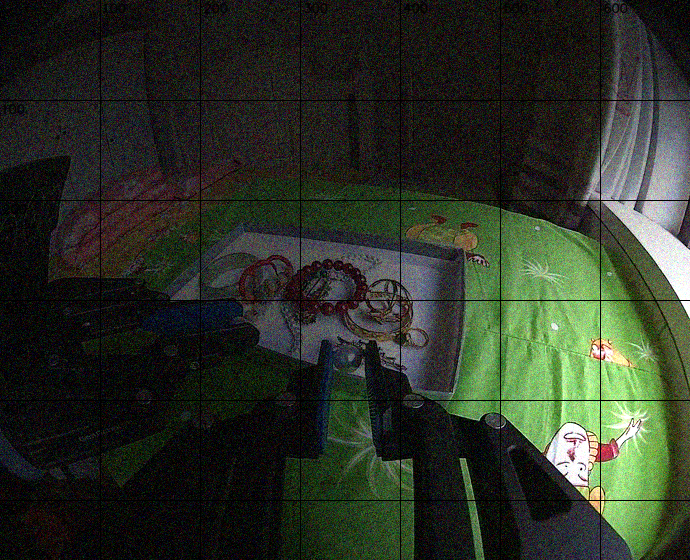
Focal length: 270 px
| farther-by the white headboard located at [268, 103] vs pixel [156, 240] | 12 inches |
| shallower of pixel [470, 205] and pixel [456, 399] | pixel [456, 399] |
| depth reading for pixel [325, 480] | 5 inches |
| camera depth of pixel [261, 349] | 7 inches |
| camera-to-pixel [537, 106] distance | 20 inches |
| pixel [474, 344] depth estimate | 8 inches |
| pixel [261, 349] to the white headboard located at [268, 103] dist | 53 inches |
